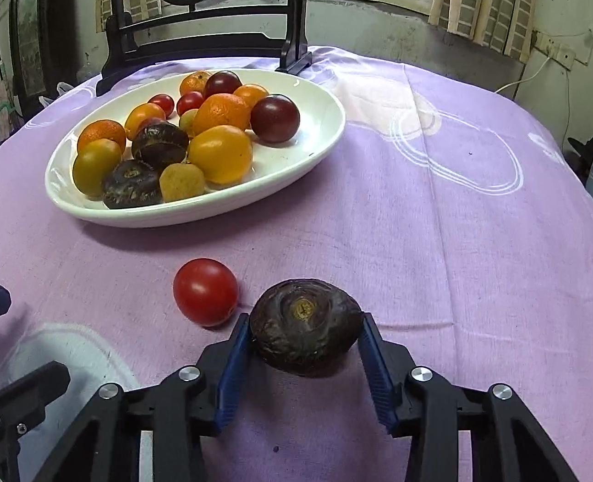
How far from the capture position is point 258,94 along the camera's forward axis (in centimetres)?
21.2

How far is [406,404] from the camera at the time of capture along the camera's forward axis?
0.067 meters

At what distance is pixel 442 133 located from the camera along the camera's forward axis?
24.7 cm

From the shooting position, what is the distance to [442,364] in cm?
11.3

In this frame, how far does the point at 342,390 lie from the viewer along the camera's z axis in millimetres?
108

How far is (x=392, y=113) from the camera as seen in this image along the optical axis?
0.265 m

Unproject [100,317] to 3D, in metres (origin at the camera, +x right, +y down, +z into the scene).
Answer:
(-0.105, 0.040, 0.120)

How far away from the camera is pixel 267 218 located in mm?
169

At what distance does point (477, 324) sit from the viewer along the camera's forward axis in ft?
0.407

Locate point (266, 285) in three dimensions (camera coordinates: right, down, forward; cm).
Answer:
(-1.5, 2.2, 14.0)

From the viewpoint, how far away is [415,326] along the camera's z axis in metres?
0.127

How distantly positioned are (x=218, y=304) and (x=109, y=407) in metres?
0.063

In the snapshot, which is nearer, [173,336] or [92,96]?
[173,336]

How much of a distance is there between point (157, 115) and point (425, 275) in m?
0.235

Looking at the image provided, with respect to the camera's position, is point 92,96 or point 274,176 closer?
point 274,176

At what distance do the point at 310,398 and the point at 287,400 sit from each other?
10 millimetres

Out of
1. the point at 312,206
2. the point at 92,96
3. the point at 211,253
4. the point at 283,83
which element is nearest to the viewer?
the point at 211,253

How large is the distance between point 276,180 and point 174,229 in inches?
2.78

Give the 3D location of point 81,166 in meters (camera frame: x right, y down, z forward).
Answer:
(-0.146, -0.051, 0.145)

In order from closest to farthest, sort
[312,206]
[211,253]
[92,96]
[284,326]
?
1. [284,326]
2. [211,253]
3. [312,206]
4. [92,96]

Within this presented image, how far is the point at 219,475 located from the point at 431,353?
110 millimetres

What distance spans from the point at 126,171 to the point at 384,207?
0.170 metres

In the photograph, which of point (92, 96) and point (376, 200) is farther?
point (92, 96)
